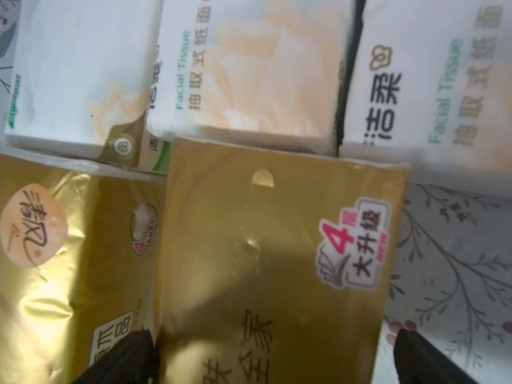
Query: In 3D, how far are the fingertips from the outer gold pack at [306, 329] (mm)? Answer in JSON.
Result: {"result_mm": 28}
